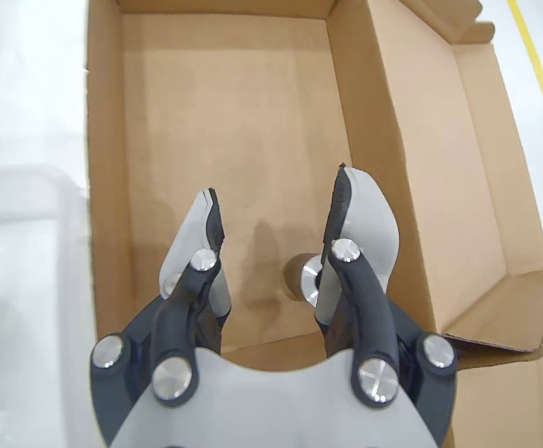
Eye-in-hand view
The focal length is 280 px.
The spot at pixel [515, 146] vs the spot at pixel [473, 6], which is nearer the lens?
=> Pretty sure it's the spot at pixel [473, 6].
Tell me which of the spot at pixel [287, 120] and the spot at pixel [422, 240] is more distant from the lens.
=> The farther one is the spot at pixel [287, 120].
What's the depth to the spot at pixel [27, 397]? Answer in centimeters.
=> Estimated at 21.0 cm.
What's the depth to the spot at pixel [424, 207]? Answer in centimeters.
=> The spot at pixel [424, 207] sits about 20.1 cm away.
So how far away from us is the spot at pixel [370, 42] in this picture? Answer in centimeters.
=> The depth is 21.0 cm.
